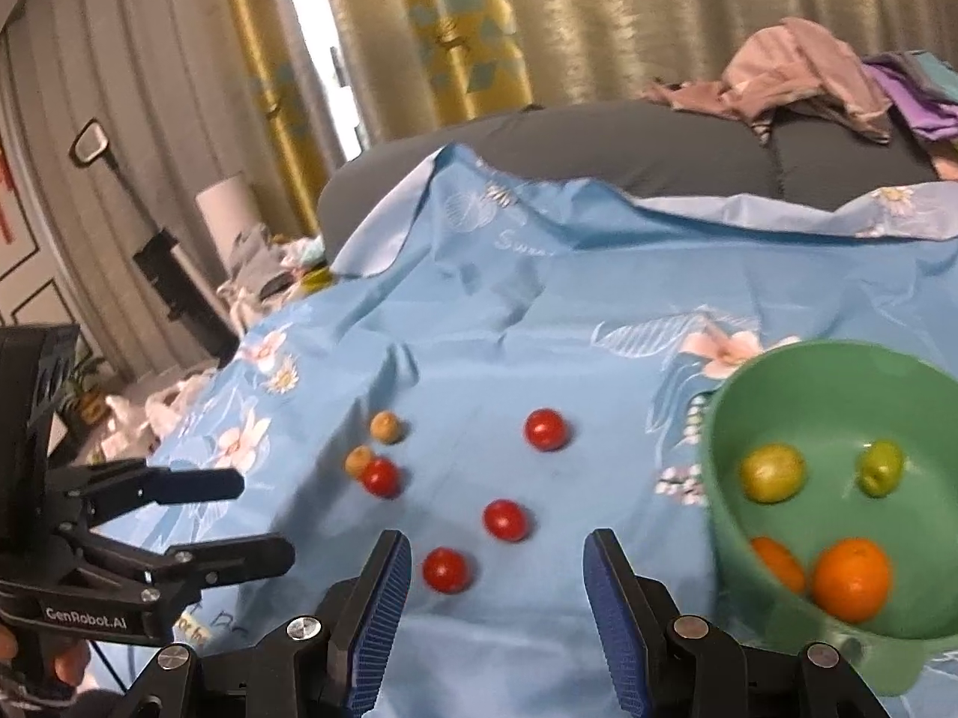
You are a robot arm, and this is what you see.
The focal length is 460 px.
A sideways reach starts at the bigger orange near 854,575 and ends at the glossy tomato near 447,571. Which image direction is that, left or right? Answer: Left
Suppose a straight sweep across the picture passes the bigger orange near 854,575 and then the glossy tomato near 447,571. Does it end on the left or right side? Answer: Left
